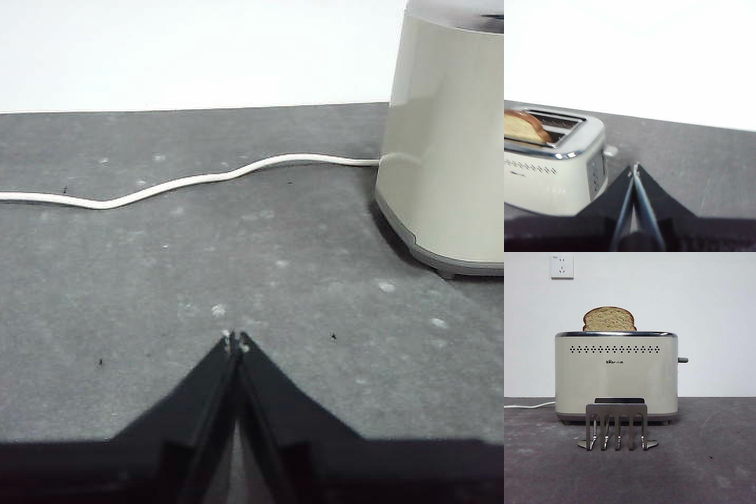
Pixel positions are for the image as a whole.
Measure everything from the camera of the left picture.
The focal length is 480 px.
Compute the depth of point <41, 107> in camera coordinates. That's 69.8 cm.
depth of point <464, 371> Point <464, 371> sits about 28.2 cm away.
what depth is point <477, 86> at Close to 28.5 cm.
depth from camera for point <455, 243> Approximately 33.4 cm.
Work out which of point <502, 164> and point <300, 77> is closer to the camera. Point <502, 164> is closest.
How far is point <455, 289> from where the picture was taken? It's about 34.9 cm away.
